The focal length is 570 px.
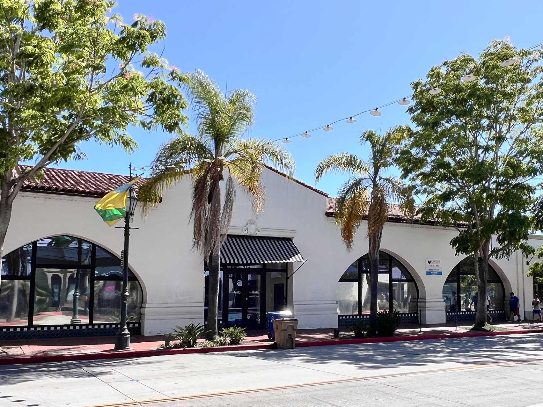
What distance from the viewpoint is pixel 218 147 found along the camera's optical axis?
1756 centimetres

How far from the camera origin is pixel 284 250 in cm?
2203

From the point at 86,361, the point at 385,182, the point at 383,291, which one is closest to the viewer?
the point at 86,361

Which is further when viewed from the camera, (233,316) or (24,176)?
(233,316)

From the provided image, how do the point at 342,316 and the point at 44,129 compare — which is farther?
the point at 342,316

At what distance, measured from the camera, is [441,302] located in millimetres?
26251

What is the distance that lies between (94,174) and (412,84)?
13.1 m

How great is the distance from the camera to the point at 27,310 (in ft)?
60.1

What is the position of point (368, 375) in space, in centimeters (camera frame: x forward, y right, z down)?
(1146, 197, 351)

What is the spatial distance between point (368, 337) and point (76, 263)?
10.3 meters

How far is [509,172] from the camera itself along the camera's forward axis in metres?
20.4

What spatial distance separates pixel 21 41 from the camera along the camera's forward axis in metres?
14.2

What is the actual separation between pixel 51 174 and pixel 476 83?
52.6 ft

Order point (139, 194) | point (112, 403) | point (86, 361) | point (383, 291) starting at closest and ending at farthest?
point (112, 403)
point (86, 361)
point (139, 194)
point (383, 291)

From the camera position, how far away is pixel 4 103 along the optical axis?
14880mm

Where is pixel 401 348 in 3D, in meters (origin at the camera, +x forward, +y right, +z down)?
(17.23, 3.98, 4.45)

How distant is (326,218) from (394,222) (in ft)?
11.4

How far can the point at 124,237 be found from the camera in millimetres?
19016

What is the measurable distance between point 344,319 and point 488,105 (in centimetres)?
1050

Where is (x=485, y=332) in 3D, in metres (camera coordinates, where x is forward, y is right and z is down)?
(22.45, 8.59, 5.18)

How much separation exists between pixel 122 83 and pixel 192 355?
7.53 metres

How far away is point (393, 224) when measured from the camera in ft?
82.7

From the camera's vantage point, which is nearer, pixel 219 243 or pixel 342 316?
pixel 219 243
